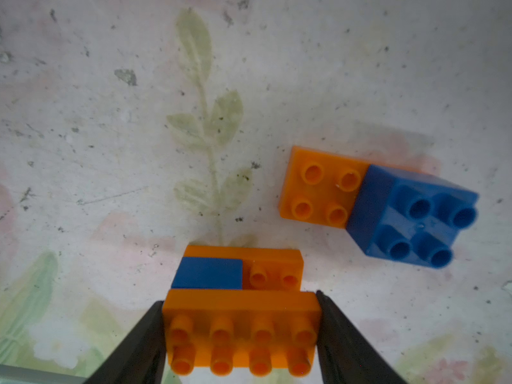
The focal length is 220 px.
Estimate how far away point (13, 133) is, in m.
0.104
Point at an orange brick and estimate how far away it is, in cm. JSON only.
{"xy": [255, 330], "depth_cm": 8.2}
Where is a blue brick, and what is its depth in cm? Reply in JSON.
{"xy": [411, 213], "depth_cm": 7.7}
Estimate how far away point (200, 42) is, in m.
0.089
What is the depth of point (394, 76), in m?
0.091
